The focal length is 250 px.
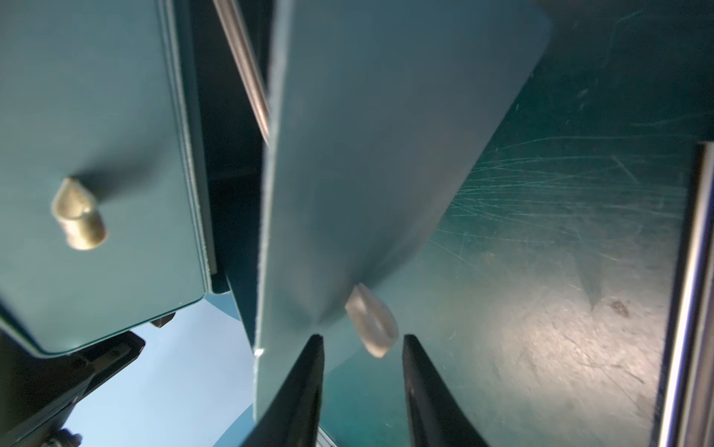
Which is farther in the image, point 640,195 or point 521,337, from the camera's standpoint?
point 521,337

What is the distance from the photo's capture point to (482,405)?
0.190 metres

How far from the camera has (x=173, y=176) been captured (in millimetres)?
110

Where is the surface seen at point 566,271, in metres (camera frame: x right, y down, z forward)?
(0.112, 0.028, 0.134)

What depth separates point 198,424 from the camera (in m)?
0.572

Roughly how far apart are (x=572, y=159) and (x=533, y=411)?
14.8 cm

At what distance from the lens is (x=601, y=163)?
0.115 metres

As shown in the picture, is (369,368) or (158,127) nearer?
(158,127)

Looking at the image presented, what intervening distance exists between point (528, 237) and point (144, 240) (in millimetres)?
202

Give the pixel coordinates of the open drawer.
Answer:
(366, 155)

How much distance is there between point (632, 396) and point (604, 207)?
8.8 centimetres

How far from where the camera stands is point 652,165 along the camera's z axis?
104 mm

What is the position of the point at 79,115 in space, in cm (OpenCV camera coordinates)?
(-9.0, -3.0, 8.1)

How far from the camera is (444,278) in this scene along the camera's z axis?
195 mm

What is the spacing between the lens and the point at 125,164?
0.096 meters

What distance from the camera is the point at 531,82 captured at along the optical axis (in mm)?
131

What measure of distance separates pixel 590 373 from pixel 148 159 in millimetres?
233

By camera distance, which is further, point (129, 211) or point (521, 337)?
point (521, 337)
